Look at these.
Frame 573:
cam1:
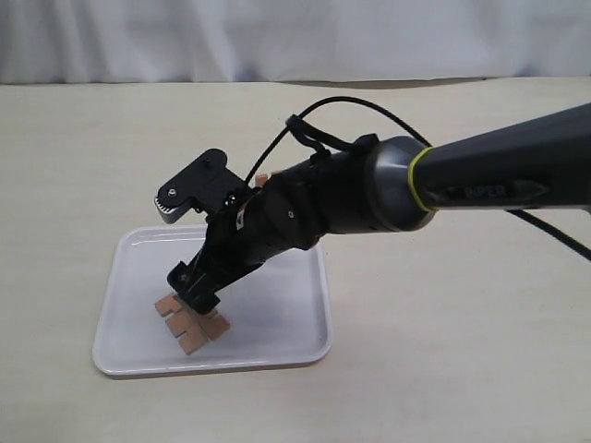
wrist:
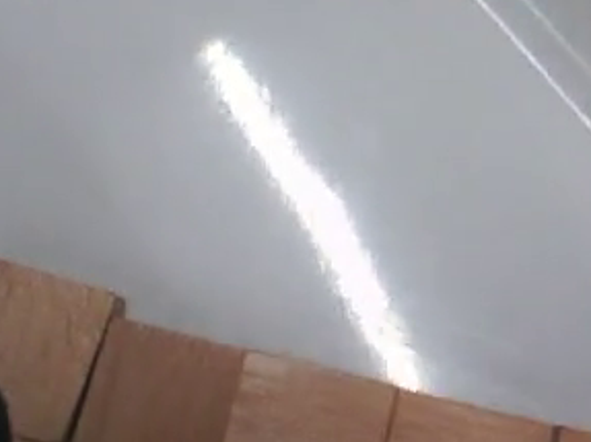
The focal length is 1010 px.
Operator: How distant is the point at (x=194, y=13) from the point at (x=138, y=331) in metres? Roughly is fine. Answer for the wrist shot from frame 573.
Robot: 0.06 m.
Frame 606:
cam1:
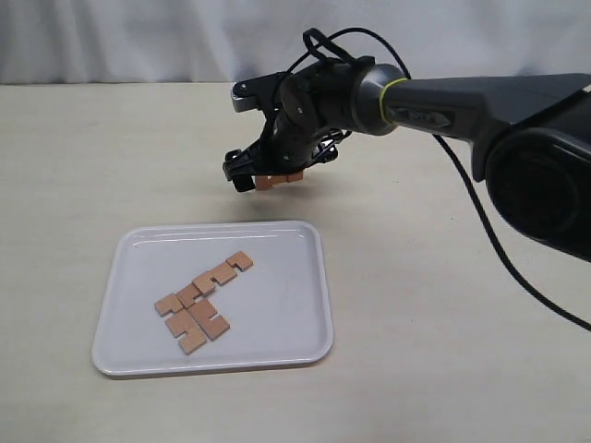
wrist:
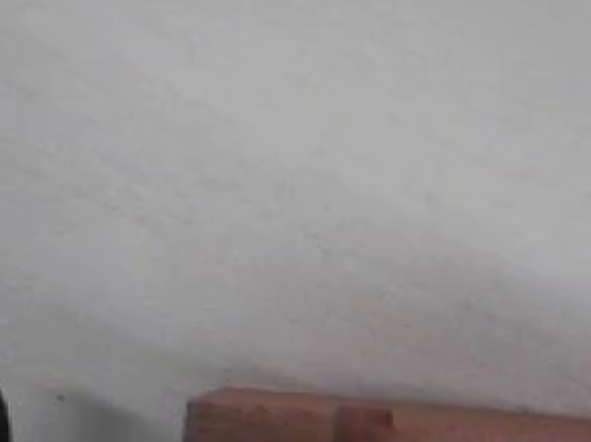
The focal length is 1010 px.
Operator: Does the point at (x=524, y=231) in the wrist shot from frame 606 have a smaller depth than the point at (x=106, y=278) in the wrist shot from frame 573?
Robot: Yes.
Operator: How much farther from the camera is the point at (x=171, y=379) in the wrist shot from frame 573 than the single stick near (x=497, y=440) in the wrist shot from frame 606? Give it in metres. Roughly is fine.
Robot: 0.03 m.
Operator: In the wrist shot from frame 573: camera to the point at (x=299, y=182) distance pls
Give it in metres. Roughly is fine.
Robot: 0.18 m.
